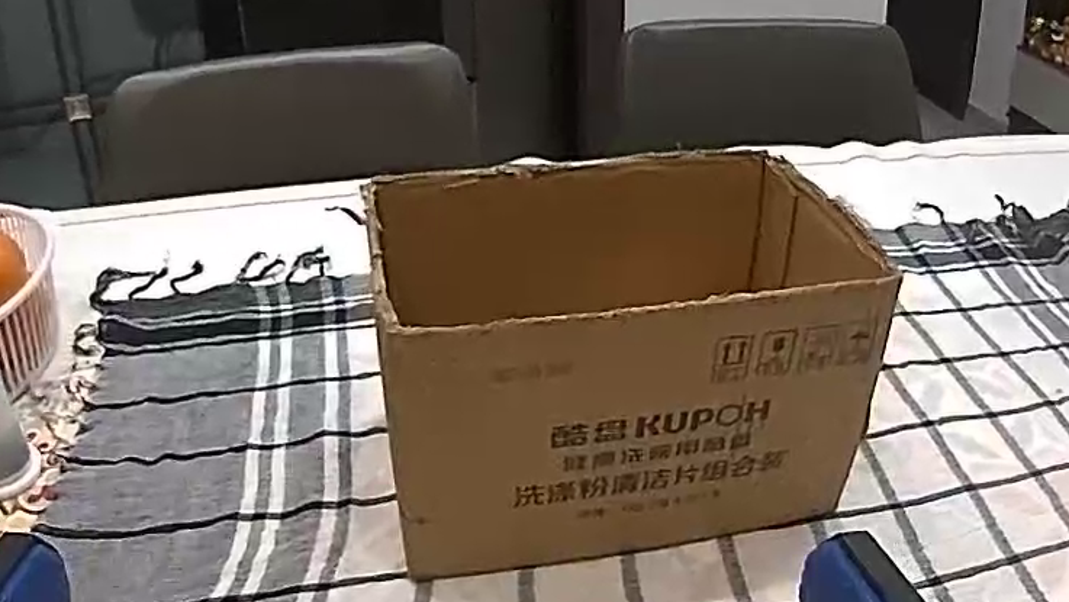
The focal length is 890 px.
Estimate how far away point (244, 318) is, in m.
0.64
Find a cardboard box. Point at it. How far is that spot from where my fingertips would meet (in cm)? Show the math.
Where the fingertips would meet: at (432, 520), depth ≈ 13.1 cm
Cardboard box: at (617, 351), depth ≈ 35.6 cm
Forward = object depth − fingertip depth = 35.6 − 13.1 = 22.5 cm
Right of the fingertips ≈ 7.4 cm
Down from the fingertips ≈ -0.9 cm
Distance = √(forward² + right² + down²) = √(22.5² + 7.4² + (-0.9)²) = 23.7 cm
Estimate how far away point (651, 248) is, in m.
0.50
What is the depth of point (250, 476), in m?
0.49
